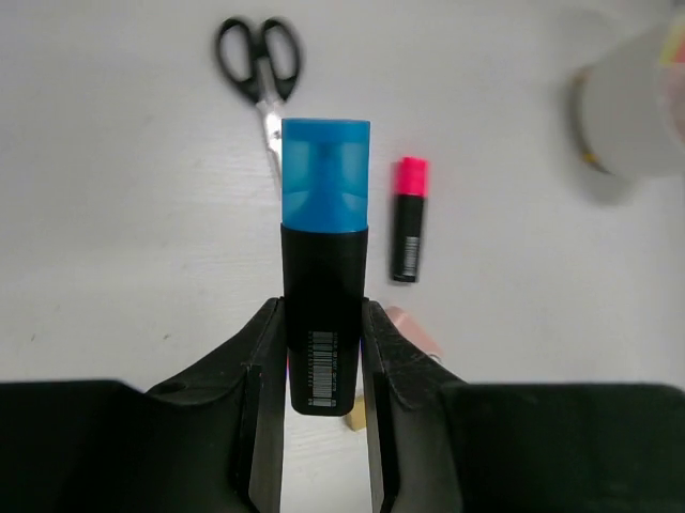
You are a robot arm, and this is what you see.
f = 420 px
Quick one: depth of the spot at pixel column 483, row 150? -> The spot at pixel column 483, row 150 appears at a camera distance of 40.1 centimetres.
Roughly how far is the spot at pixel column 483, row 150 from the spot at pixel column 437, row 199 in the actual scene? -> The straight-line distance between the spot at pixel column 483, row 150 and the spot at pixel column 437, row 199 is 7.5 centimetres.
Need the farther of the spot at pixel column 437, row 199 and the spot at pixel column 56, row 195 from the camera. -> Of the spot at pixel column 437, row 199 and the spot at pixel column 56, row 195, the one with the larger depth is the spot at pixel column 437, row 199.
